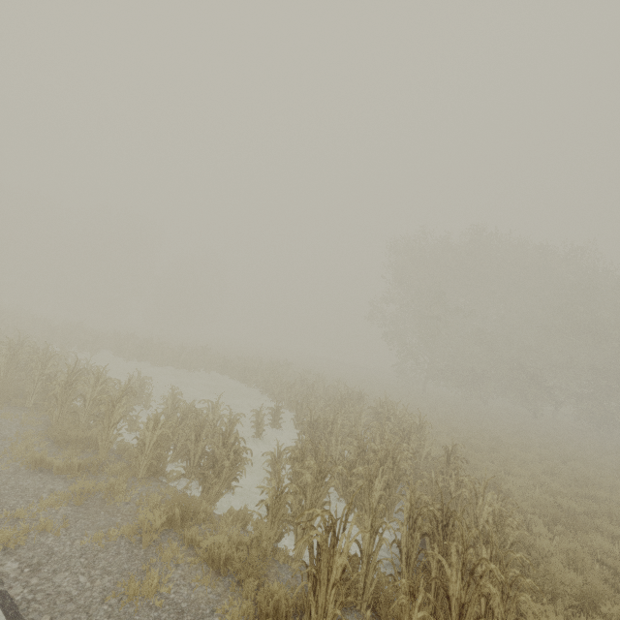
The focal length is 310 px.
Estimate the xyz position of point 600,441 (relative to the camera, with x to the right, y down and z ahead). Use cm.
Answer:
(2118, 958, 2262)

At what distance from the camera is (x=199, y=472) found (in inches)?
315

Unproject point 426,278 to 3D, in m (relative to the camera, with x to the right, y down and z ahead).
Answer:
(11.75, -3.17, 31.20)

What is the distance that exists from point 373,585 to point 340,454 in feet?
15.2

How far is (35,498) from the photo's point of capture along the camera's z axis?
5.75 meters

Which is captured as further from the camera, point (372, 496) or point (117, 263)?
point (117, 263)

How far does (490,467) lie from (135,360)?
24668 millimetres

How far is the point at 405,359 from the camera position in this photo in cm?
2895

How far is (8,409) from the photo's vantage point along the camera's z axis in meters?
9.58

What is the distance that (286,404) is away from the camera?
1730 centimetres

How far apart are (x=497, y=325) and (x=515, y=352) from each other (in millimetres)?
4020

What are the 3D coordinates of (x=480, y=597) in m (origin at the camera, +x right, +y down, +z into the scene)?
(2.09, 3.53, 3.81)

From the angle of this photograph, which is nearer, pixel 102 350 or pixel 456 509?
pixel 456 509

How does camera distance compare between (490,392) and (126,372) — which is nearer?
(126,372)

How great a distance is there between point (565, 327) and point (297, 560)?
27847 mm

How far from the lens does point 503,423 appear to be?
2330 centimetres

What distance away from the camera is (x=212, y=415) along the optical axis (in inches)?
448

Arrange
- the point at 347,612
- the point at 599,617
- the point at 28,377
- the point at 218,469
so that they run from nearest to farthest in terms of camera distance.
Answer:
the point at 347,612 < the point at 599,617 < the point at 218,469 < the point at 28,377

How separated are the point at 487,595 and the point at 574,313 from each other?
26.2 metres

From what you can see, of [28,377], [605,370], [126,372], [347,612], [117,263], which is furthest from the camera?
[117,263]

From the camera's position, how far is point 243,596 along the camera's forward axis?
445cm

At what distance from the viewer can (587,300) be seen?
2664cm
